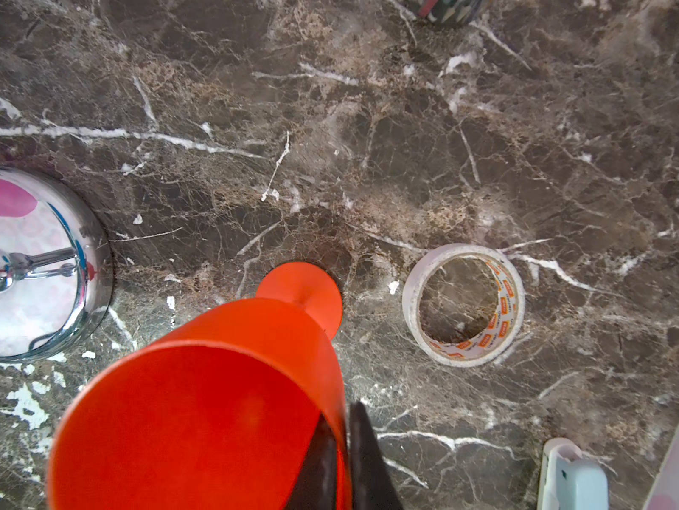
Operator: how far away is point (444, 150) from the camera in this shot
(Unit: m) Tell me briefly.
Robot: Point (444, 150) has a depth from the camera of 0.230m.
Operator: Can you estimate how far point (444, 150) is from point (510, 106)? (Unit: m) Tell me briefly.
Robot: The vector from point (510, 106) to point (444, 150) has a length of 0.060m.
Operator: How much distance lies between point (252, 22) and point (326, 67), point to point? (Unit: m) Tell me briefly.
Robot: The direct distance between point (252, 22) and point (326, 67) works out to 0.064m.
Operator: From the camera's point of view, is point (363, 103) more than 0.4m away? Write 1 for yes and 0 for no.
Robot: 0
